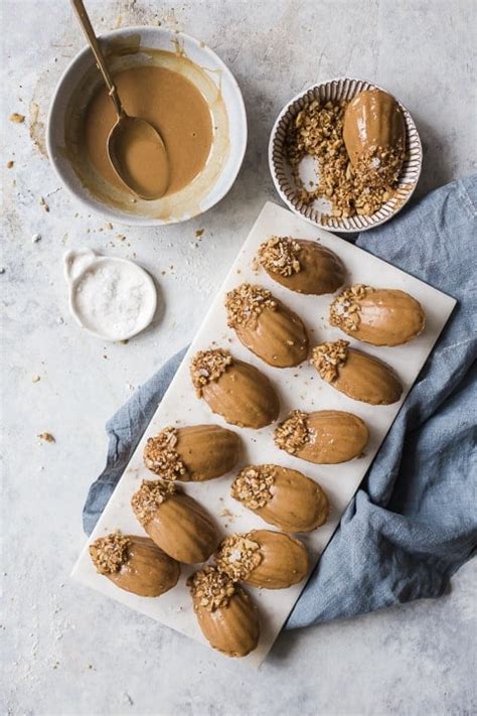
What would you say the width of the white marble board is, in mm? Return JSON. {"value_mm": 173}
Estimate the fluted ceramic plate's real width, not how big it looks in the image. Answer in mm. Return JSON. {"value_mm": 125}
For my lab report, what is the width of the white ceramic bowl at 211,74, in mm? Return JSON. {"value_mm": 162}
